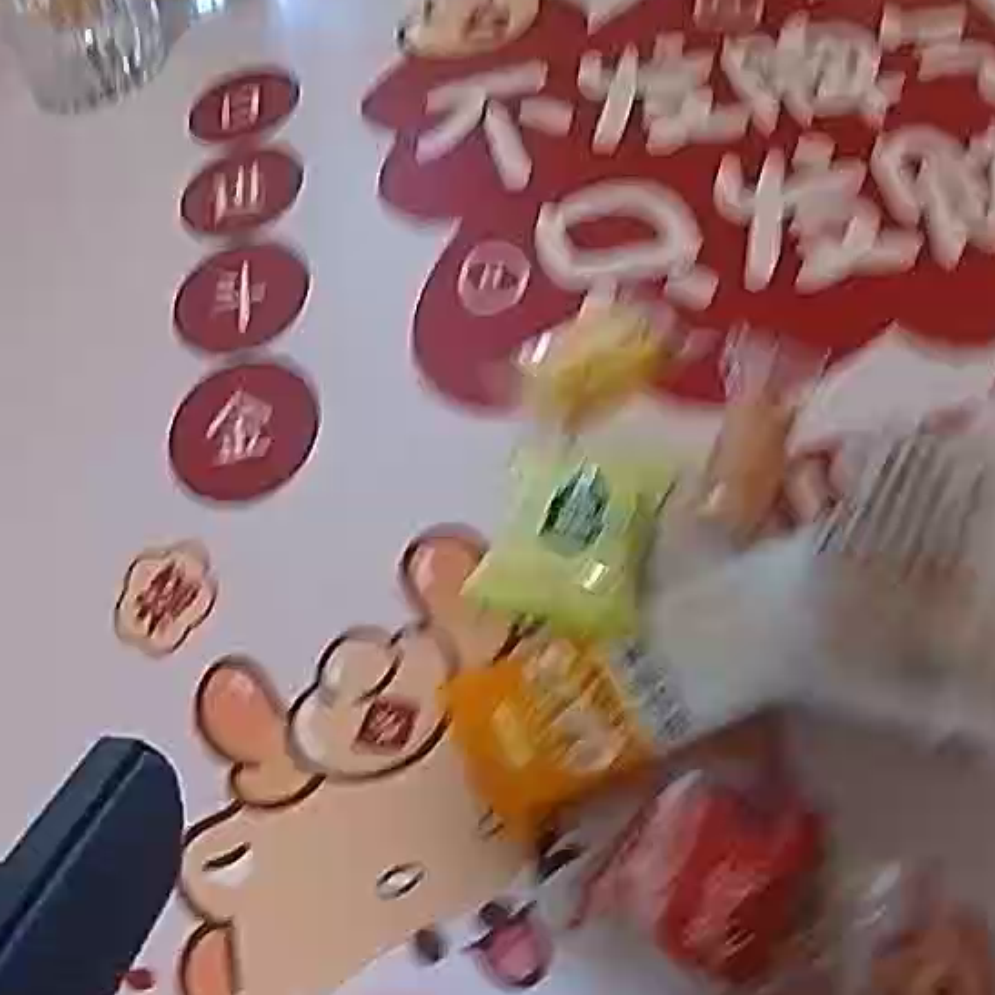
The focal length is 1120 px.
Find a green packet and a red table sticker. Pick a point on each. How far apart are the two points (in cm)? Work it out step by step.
Green packet: pixel (564, 562), depth ≈ 29.4 cm
Red table sticker: pixel (241, 432), depth ≈ 37.1 cm
Gap in the image plane ≈ 12.0 cm
Depth gap = 37.1 - 29.4 = 7.7 cm
Straight-line distance = √(gap in the image plane² + depth gap²) = √(12.0² + 7.7²) = 14.3 cm
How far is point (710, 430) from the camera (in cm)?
35.9
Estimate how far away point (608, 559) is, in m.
0.295
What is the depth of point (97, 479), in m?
0.363
